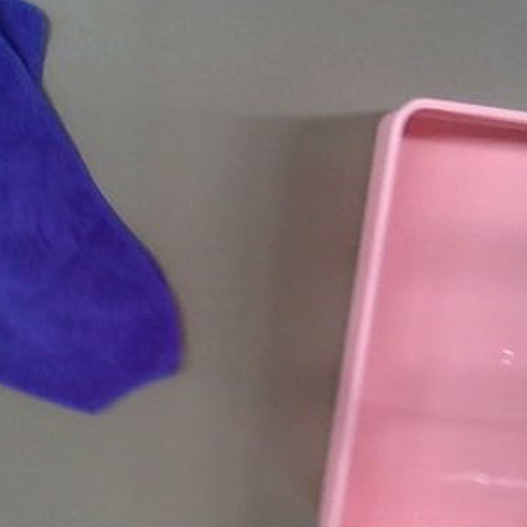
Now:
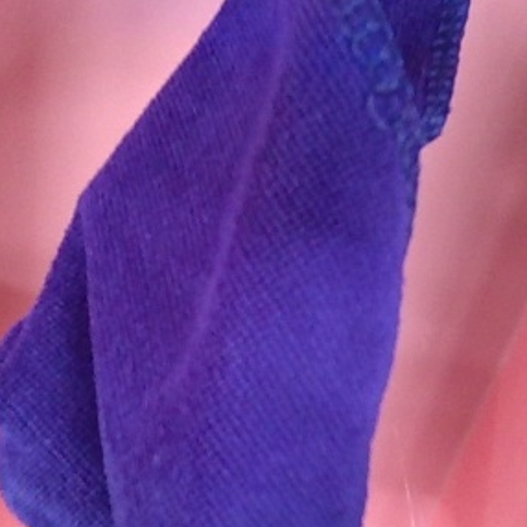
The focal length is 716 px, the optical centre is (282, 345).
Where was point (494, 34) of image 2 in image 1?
out of view
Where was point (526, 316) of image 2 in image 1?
out of view
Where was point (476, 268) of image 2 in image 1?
out of view
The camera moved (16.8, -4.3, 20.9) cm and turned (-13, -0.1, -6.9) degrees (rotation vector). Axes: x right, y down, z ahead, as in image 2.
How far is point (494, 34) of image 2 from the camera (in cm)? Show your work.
Same point in image 1: out of view, so can't triangulate
Depth ≈ 23.0 cm
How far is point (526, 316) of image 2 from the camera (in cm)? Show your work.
Same point in image 1: out of view, so can't triangulate
Depth ≈ 28.6 cm
